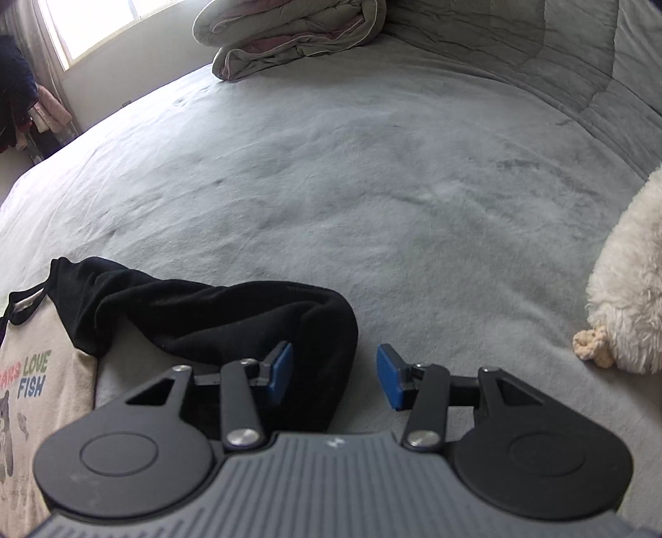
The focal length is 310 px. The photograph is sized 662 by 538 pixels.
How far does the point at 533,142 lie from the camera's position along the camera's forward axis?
10.29 inches

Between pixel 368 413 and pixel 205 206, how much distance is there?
266 mm

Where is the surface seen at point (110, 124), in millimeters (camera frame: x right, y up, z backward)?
(-841, 565, -827)

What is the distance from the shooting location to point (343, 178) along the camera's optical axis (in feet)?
0.946

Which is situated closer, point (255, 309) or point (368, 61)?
point (255, 309)

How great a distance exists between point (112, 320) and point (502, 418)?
29.9cm

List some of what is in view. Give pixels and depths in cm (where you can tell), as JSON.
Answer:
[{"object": "fluffy white plush", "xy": [629, 289]}, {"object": "black sleeve", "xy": [232, 314], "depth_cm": 17.4}]

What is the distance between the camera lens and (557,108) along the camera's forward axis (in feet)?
0.915

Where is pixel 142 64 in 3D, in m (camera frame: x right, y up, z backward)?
(-1.425, 1.567, -1.547)

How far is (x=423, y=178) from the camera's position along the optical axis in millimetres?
266

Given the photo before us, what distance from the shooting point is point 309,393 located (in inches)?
5.74

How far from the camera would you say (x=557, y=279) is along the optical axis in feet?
0.583

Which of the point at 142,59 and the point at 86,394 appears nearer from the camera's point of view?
the point at 86,394

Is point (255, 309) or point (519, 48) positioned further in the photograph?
point (519, 48)

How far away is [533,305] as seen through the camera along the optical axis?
173 millimetres

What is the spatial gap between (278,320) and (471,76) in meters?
0.472

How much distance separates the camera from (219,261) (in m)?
0.253

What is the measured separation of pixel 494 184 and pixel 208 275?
0.868 feet
